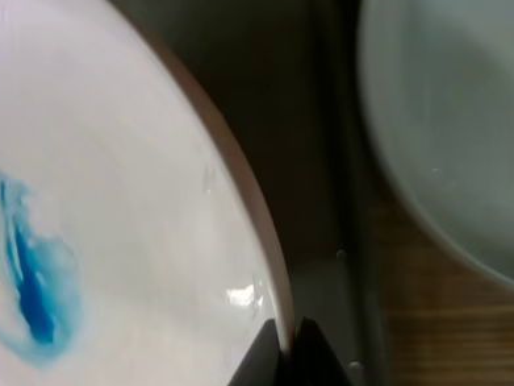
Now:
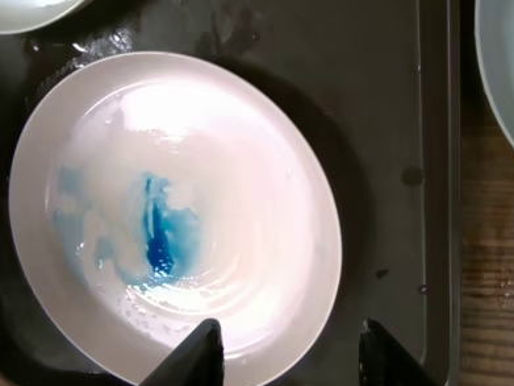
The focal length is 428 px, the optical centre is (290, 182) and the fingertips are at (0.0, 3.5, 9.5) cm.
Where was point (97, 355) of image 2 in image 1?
out of view
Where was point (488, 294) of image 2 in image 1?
[427, 367]
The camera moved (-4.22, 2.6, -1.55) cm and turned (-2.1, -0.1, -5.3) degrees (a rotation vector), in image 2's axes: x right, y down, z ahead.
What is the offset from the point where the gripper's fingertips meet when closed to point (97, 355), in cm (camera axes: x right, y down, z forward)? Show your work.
Same point in image 1: out of view, so can't triangulate
Depth ≈ 25.6 cm
Right of the camera = (x − centre x) × depth / focal length = (97 − 290) × 25.6 / 428 = -11.5 cm
Down from the camera = (y − centre y) × depth / focal length = (355 − 182) × 25.6 / 428 = 10.3 cm
From the fingertips = (right, down, depth) − fingertips = (-11.5, 10.3, 25.6) − (0.0, 3.5, 9.5) = (-11.5, 6.8, 16.1) cm
Would the fingertips close on that exact spot? no
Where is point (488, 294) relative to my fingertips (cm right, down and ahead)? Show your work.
Same point in image 1: (427, 367)
Lens distortion: small
Without the rotation = (427, 367) rotated by (2.1, 0.1, 5.3) degrees = (409, 360)
Parallax in x = 409 − 488 = -79 px
Pixels from centre = 409 − 290 = 119 px
Depth = (focal length × move right − pixels from centre × move ahead) / parallax = (428 × (-4.22) − 119 × (-1.55)) / (-79) = (-1806.16 − (-184.45)) / (-79) = -1621.71 / (-79) = 20.5 cm
Right of the camera = (x − centre x) × depth / focal length = (488 − 290) × 20.5 / 428 = 9.5 cm
Down from the camera = (y − centre y) × depth / focal length = (294 − 182) × 20.5 / 428 = 5.4 cm
From the fingertips = (right, down, depth) − fingertips = (9.5, 5.4, 20.5) − (0.0, 3.5, 9.5) = (9.5, 1.9, 11.0) cm
Would the fingertips close on that exact spot? no
